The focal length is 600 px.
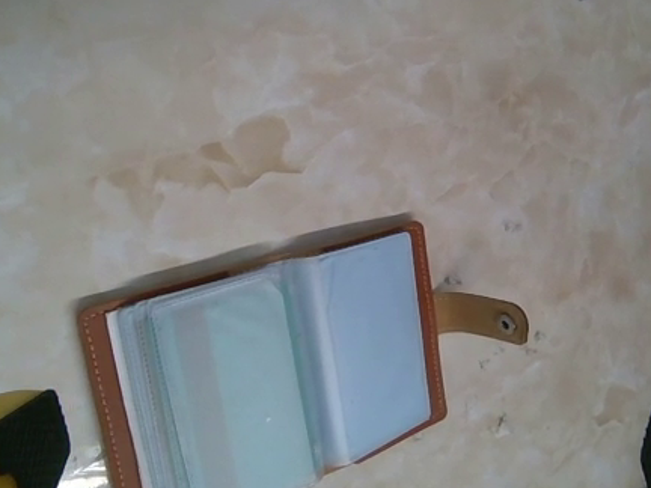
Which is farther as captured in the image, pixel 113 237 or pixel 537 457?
pixel 537 457

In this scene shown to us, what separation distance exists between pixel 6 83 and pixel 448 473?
27.4 centimetres

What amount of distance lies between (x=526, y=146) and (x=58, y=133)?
9.54 inches

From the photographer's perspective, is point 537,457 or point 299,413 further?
point 537,457

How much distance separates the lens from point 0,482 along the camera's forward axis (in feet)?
0.271

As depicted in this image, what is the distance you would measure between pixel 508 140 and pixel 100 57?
21.4 centimetres

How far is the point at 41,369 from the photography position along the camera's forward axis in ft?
0.698

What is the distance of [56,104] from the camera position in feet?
0.678

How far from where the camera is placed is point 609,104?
36.8 cm

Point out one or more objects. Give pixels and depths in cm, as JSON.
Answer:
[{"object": "card holder", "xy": [270, 392], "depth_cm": 24.6}, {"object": "credit cards", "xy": [232, 399], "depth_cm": 23.7}]

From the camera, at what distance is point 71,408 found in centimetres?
21.9

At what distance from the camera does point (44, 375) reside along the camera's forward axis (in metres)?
0.213

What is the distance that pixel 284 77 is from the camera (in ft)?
0.820

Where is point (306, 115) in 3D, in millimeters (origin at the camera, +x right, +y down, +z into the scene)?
(-8, -56, 257)

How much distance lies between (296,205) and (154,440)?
0.353 feet

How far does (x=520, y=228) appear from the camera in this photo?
333 mm

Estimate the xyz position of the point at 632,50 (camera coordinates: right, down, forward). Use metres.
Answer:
(0.204, -0.128, 0.377)

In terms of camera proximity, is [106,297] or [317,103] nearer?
[106,297]
